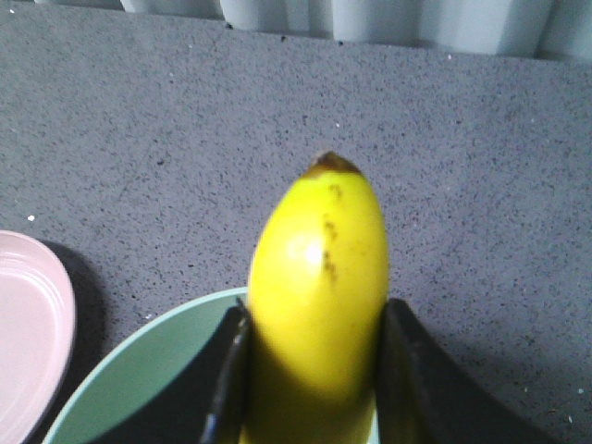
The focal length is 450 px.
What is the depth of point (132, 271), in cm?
35.3
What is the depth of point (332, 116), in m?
0.42
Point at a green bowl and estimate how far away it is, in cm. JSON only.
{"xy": [146, 361], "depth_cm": 23.2}
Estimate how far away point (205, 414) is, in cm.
6.9
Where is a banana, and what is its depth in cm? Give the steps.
Location: (319, 265)
Opposite edges: (247, 296), (385, 302)
Size in pixels = sqrt((385 - 247)^2 + (302 - 296)^2) = 138 px
True size: about 3.0 cm
Distance from the camera = focal length * true size / size in pixels = 450 * 3.0 / 138 = 9.8 cm
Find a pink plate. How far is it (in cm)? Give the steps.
Location: (38, 312)
Opposite edges: (37, 241), (37, 424)
Size in pixels = 424 - 241 = 183 px
True size: about 13.1 cm
Distance from the camera = focal length * true size / size in pixels = 450 * 13.1 / 183 = 32.2 cm
